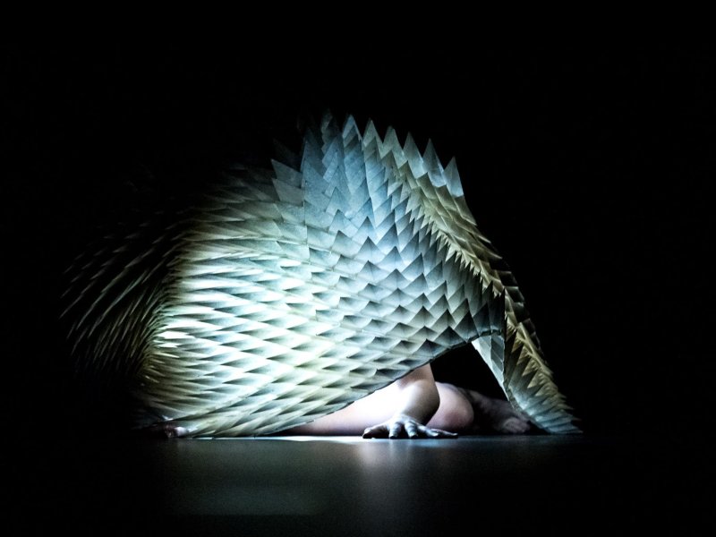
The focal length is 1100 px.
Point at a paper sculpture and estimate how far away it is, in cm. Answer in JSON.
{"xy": [304, 292], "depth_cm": 231.0}
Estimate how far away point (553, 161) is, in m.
3.088
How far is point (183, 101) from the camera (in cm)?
238.3
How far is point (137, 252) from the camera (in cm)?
237.0
